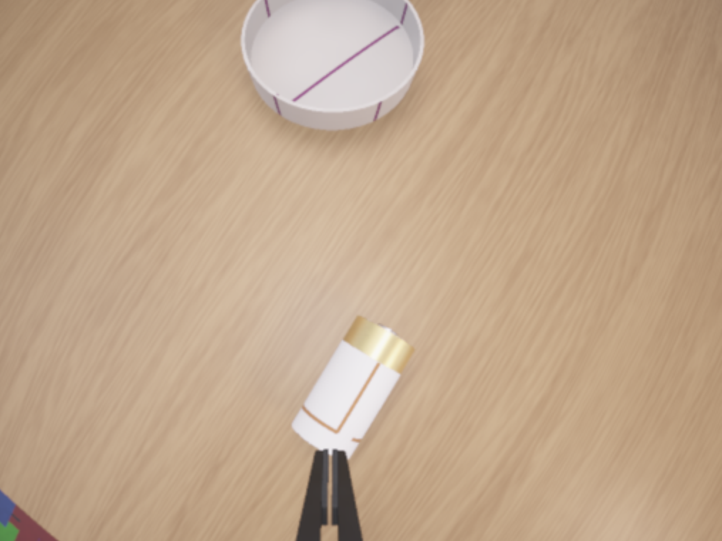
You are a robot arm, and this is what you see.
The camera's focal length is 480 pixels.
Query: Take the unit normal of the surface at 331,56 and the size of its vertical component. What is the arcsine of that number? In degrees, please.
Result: 90
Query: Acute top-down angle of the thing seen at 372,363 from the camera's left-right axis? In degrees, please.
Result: 59
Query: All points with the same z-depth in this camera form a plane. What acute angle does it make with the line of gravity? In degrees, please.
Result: 82
